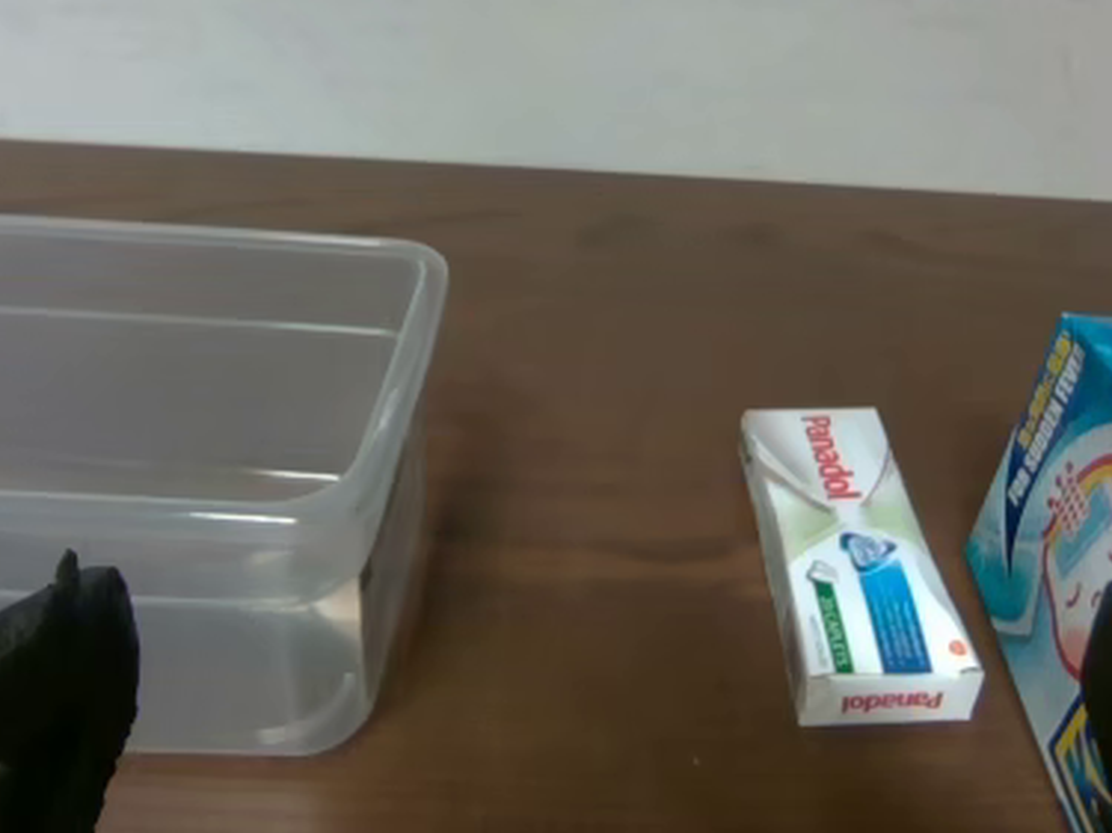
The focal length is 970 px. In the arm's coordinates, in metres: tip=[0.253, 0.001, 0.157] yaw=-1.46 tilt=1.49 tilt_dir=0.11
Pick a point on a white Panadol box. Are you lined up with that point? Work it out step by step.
White Panadol box: pixel (885, 662)
Going straight down, the gripper lands: below the picture
Offset right in the picture ≈ 0.079 m
Offset up in the picture ≈ 0.122 m
Picture right, in the arm's axes = (cos(yaw), sin(yaw)) = (cos(-1.46), sin(-1.46)) = (0.111, -0.994)
Picture up, in the arm's axes = (-sin(yaw), cos(yaw)) = (0.994, 0.111)
Move = offset right · picture right + offset up · picture up = 0.079 · (0.111, -0.994) + 0.122 · (0.994, 0.111) = (0.130, -0.065) m
Goal = tip + move = (0.253, 0.001) + (0.130, -0.065) = (0.383, -0.064) m
Length of the move = √(0.130² + (-0.065)²) = 0.145 m
Lined up (within 0.02 m)? 0.145 ≥ 0.02, so no
